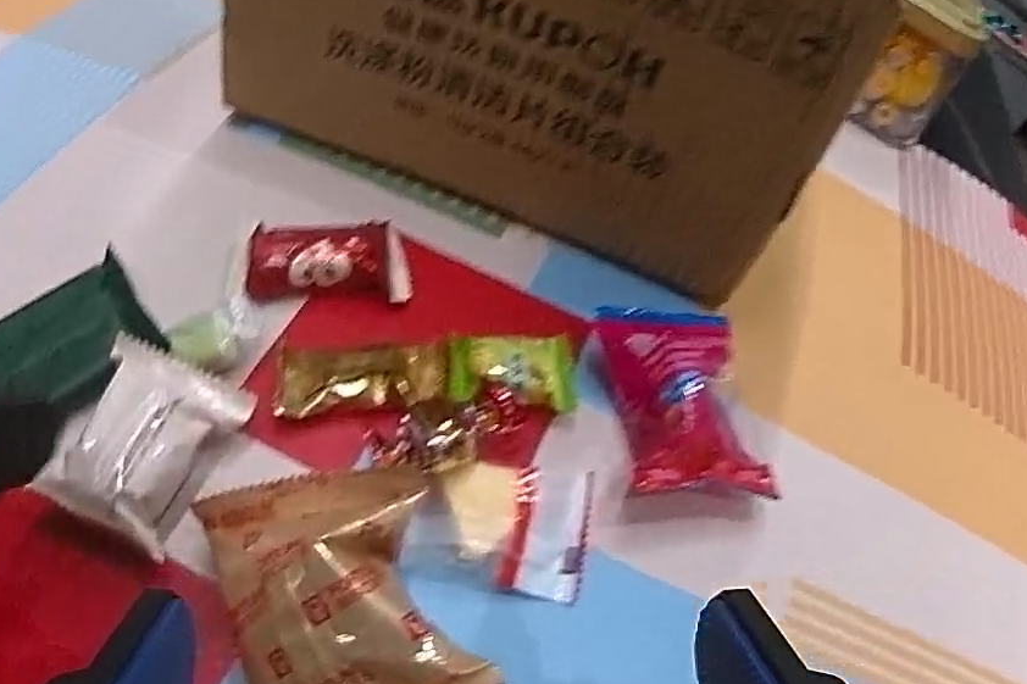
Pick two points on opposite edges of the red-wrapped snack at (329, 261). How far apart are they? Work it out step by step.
True size ~ 5.7 cm
Endpoints: (248, 259), (407, 263)
Apparent size = sqrt((407 - 248)**2 + (263 - 259)**2) = 159 px
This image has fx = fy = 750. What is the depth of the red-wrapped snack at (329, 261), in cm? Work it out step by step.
Distance from the camera = focal length * true size / apparent size = 750 * 5.7 / 159 = 26.9 cm
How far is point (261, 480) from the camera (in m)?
0.23
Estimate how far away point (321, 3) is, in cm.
24.3
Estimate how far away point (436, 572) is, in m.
0.22
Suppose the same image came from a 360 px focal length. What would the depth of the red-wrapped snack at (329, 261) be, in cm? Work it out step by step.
Distance from the camera = focal length * true size / apparent size = 360 * 5.7 / 159 = 12.9 cm
